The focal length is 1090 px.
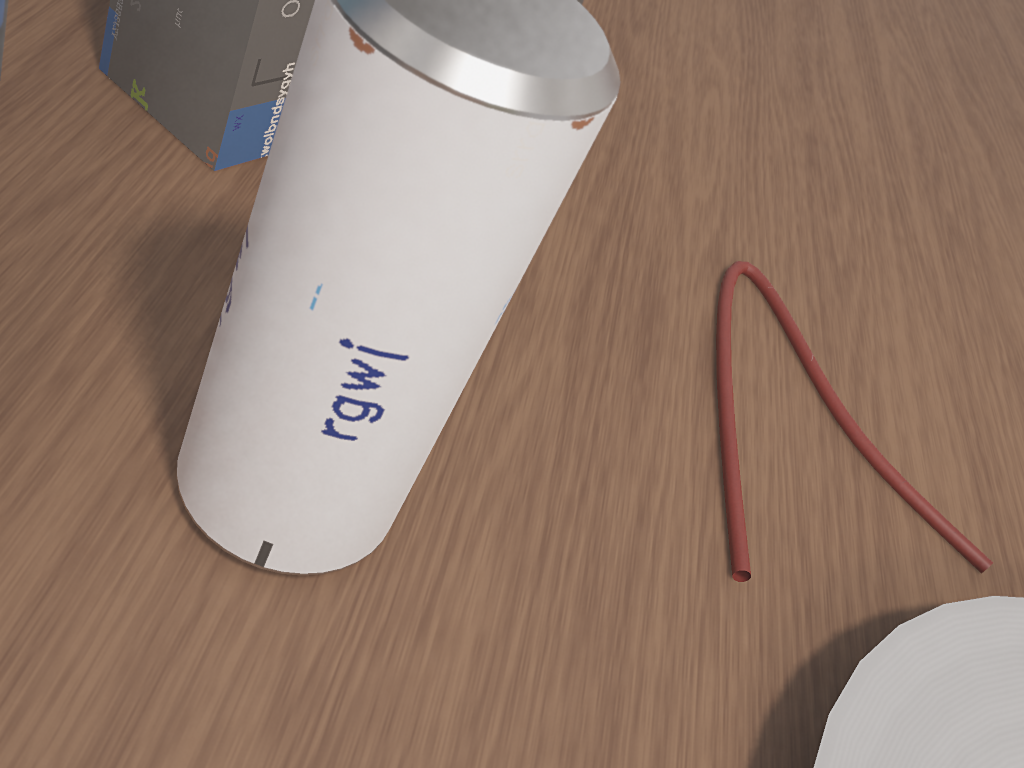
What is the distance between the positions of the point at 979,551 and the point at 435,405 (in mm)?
221

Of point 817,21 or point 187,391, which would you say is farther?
point 817,21

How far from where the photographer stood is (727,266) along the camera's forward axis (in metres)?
0.430

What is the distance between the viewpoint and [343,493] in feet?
0.746

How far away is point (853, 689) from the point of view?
0.866 ft

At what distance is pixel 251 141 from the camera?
1.136 ft

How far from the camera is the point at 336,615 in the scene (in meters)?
0.247

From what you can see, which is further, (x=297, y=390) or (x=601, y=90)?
(x=297, y=390)

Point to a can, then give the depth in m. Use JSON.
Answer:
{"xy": [382, 261], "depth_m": 0.186}

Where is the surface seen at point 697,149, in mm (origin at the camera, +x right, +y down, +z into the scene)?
(84, -106, 494)

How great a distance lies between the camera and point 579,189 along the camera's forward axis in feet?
1.397

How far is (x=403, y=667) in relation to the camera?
0.803ft

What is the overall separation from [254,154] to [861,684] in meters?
0.240

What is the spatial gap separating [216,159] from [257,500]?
0.491 feet

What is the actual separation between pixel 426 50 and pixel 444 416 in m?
0.087

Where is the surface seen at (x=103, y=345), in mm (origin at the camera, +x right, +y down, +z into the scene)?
(-103, -10, 276)

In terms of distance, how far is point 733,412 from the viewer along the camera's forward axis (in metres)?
0.354

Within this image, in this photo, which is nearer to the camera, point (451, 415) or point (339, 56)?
point (339, 56)
